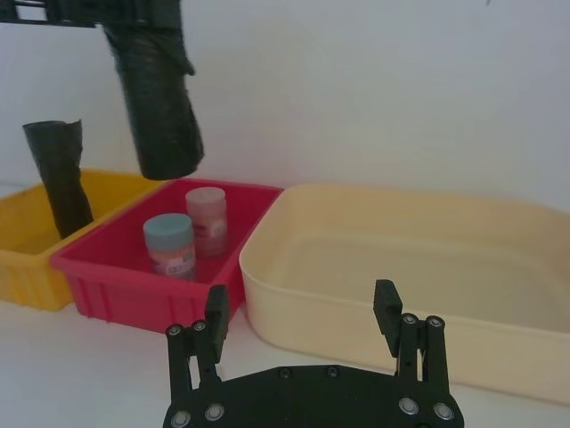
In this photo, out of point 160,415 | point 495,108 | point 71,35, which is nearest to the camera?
point 160,415

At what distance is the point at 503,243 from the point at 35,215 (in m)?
0.654

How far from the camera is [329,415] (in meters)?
0.098

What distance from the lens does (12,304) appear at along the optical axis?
0.377m

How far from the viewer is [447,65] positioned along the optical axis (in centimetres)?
44.0

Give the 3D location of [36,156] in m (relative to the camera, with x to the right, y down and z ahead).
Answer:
(-0.311, -0.071, 0.436)

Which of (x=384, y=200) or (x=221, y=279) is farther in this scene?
(x=384, y=200)

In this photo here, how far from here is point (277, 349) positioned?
0.325 m

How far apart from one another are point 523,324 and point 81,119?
0.688 metres

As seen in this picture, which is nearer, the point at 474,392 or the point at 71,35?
the point at 474,392

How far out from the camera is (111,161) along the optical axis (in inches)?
23.87

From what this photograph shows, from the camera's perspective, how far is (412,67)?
450 mm

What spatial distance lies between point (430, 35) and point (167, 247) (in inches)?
15.76

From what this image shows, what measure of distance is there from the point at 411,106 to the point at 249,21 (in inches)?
9.64

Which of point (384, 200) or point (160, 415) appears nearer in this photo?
point (160, 415)

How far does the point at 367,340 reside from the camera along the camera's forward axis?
11.19 inches

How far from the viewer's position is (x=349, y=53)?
46.0cm

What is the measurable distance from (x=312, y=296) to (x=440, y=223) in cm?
28.5

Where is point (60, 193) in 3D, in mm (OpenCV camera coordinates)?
(-297, -27, 460)

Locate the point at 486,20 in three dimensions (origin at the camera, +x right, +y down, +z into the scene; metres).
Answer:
(0.240, -0.230, 0.414)

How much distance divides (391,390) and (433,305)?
0.311m

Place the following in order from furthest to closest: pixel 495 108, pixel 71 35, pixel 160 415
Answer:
pixel 71 35 > pixel 495 108 > pixel 160 415

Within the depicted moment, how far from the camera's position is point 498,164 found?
0.472 m
